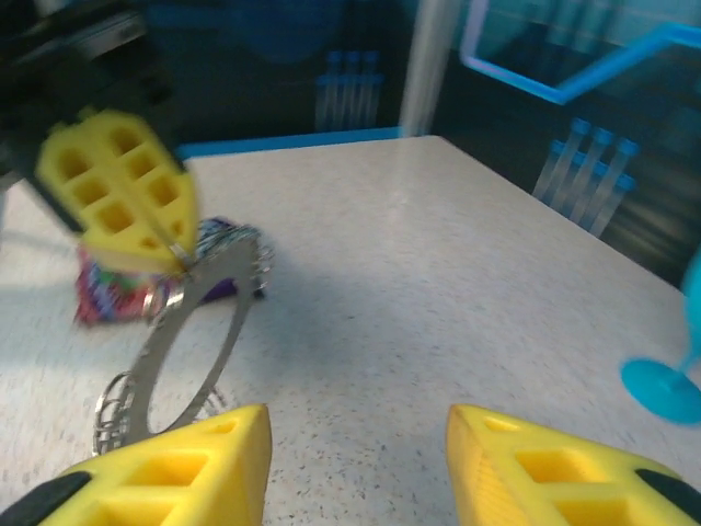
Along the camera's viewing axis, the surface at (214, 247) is 19.1 cm out.
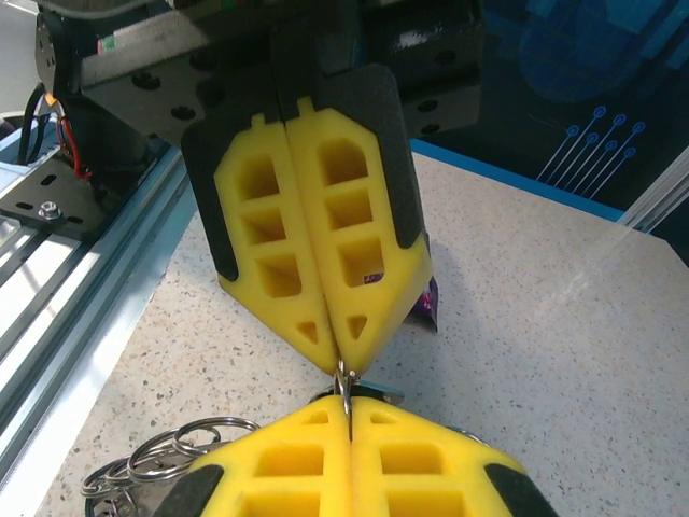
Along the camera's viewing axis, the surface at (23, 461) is 20.9 cm out.
